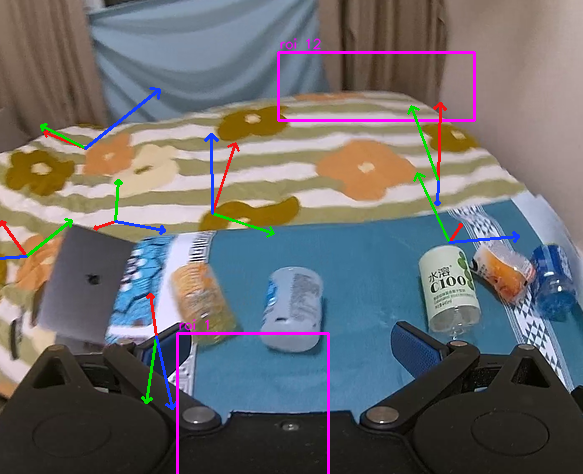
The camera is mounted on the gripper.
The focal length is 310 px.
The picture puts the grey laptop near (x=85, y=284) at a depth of 55.6 centimeters.
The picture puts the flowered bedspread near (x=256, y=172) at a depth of 87.3 centimeters.
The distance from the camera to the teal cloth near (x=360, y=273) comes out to 38.9 centimeters.
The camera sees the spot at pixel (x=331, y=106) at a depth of 111.2 centimeters.
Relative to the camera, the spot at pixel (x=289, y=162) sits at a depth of 89.3 centimeters.
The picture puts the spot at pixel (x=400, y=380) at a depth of 28.7 centimeters.
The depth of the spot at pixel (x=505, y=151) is 93.3 centimeters.
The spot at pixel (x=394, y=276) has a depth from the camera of 38.0 centimeters.
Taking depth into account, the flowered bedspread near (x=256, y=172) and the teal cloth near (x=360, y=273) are 56.7 centimeters apart.
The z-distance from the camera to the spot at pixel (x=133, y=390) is 6.7 centimeters.
